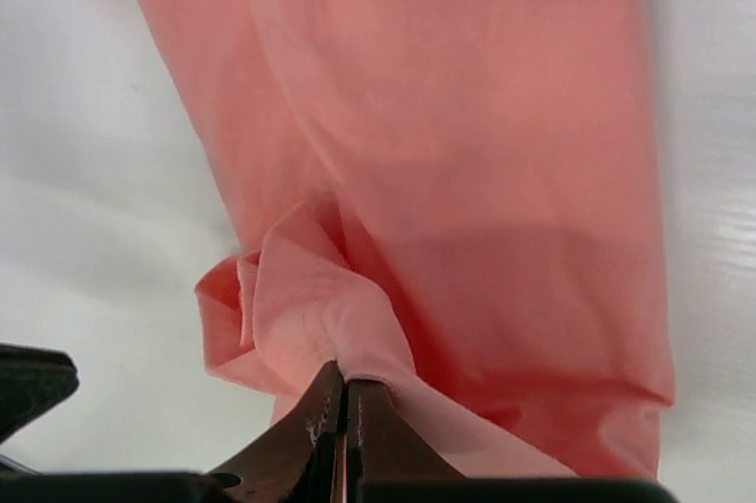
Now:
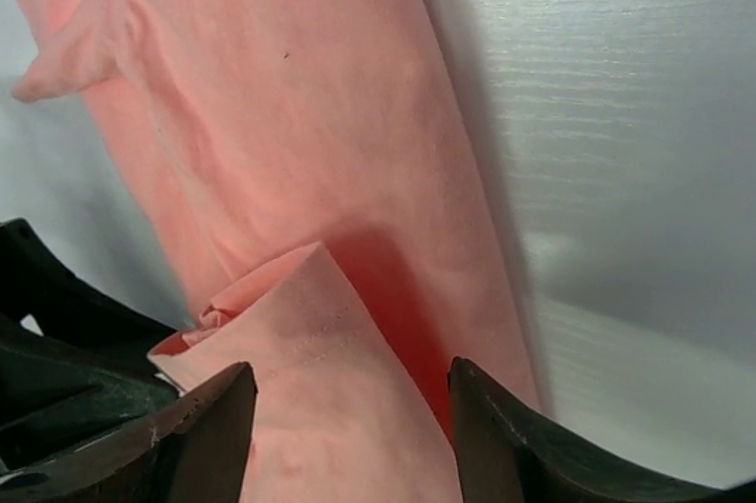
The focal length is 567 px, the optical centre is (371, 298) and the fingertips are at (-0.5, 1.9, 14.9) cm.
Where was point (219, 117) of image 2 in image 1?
out of view
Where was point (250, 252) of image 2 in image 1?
[359, 133]
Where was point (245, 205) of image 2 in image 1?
[363, 80]
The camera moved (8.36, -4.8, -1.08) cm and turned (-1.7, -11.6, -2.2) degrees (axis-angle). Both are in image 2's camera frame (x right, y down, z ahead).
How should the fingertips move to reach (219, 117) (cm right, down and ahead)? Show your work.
In image 1: out of view, so can't triangulate
Depth ≈ 18.4 cm
Right of the camera = (x − centre x) × depth ÷ focal length = (219 − 371) × 18.4 ÷ 567 = -4.9 cm
Down from the camera = (y − centre y) × depth ÷ focal length = (117 − 298) × 18.4 ÷ 567 = -5.9 cm
From the fingertips = (right, down, depth) − fingertips = (-4.9, -5.9, 18.4) − (-0.5, 1.9, 14.9) = (-4.4, -7.8, 3.5) cm
Between the fingers? no
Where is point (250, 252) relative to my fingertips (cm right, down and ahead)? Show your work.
In image 1: (359, 133)
Lens distortion: small
Corrected for the turn = (359, 133) rotated by (1.7, 11.6, 2.2) degrees = (482, 113)
Disparity in x = 482 − 250 = 232 px
Pixels from centre = 482 − 371 = 111 px
Depth = (focal length × move right − pixels from centre × move ahead) ÷ disparity = (567 × 8.36 − 111 × (-1.08)) ÷ 232 = (4740.12 − (-119.88)) ÷ 232 = 4860 ÷ 232 = 20.9 cm
Right of the camera = (x − centre x) × depth ÷ focal length = (250 − 371) × 20.9 ÷ 567 = -4.5 cm
Down from the camera = (y − centre y) × depth ÷ focal length = (252 − 298) × 20.9 ÷ 567 = -1.7 cm
From the fingertips = (right, down, depth) − fingertips = (-4.5, -1.7, 20.9) − (-0.5, 1.9, 14.9) = (-4.0, -3.6, 6.0) cm
Between the fingers? no
